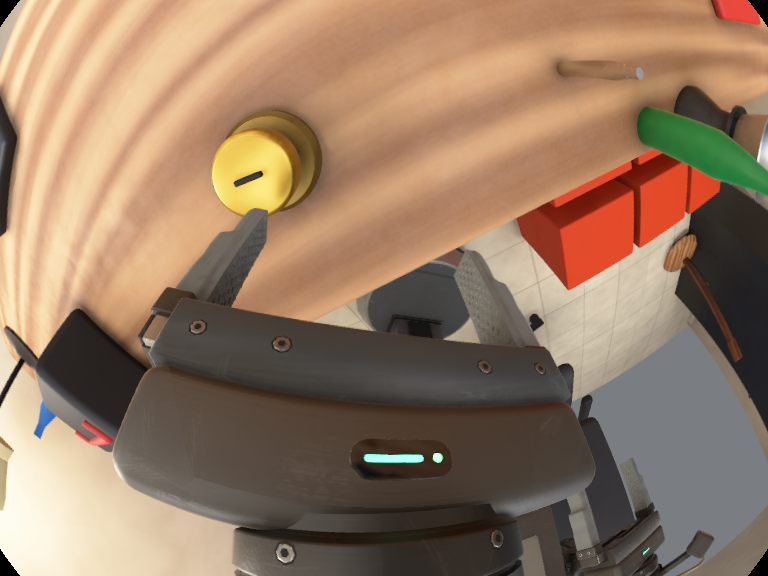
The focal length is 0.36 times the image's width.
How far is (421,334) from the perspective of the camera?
3.715 ft

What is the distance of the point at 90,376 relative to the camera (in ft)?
0.749

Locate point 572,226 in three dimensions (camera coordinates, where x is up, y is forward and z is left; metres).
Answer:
(0.197, 0.740, -0.603)

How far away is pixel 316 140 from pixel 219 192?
0.075 metres

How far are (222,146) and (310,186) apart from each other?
0.072 m

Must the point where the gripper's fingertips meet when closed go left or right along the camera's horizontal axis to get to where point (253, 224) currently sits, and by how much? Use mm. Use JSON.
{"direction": "left", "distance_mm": 52}

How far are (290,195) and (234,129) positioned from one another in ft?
0.240

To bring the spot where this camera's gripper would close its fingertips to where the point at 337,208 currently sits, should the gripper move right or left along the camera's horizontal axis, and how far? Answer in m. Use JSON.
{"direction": "left", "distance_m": 0.028}

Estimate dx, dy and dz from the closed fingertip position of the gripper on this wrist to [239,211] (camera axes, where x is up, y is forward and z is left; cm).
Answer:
(2.6, 1.2, 8.6)

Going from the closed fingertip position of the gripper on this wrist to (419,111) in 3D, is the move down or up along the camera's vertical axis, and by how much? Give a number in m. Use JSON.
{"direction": "up", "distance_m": 0.100}

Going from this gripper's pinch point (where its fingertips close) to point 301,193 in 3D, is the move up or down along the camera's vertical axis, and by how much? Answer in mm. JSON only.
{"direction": "up", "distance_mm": 45}

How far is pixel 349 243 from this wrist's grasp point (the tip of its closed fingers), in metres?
0.086

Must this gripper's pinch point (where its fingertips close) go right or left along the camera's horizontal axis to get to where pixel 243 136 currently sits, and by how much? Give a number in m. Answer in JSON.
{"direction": "left", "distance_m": 0.073}

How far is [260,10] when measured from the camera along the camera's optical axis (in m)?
0.110

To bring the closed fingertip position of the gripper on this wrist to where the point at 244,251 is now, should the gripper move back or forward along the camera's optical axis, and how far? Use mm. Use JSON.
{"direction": "back", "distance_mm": 42}

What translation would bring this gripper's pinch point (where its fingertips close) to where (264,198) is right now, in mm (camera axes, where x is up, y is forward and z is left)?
(32, 9, 66)

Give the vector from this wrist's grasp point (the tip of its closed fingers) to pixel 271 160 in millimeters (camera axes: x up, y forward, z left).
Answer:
(51, -6, 58)

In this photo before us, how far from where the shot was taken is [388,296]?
1114 mm

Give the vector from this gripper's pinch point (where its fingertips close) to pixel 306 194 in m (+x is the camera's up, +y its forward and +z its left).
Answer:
(0.045, 0.044, 0.049)

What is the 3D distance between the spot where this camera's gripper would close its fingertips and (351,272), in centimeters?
10.4
